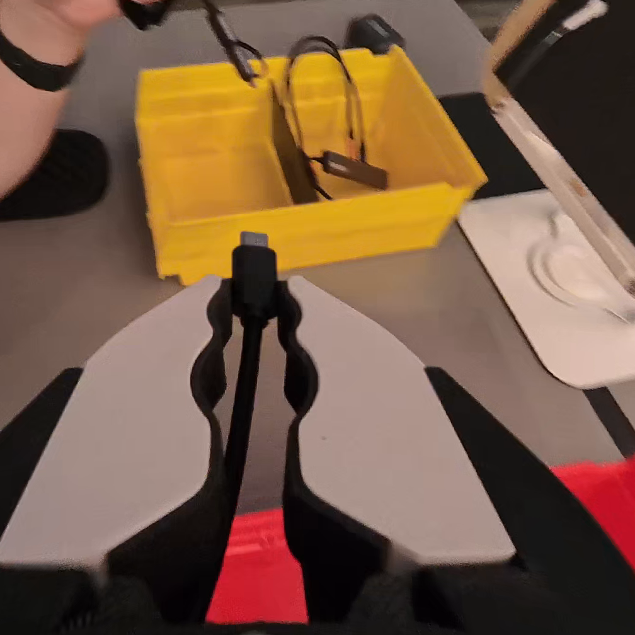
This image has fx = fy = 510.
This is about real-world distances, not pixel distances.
### How far does point (623, 83) sit from point (470, 278)?
0.205 m

### Tell me the distance between the camera and point (402, 524).
0.070 m

### Need depth of point (623, 83) from the camera.
0.387 m

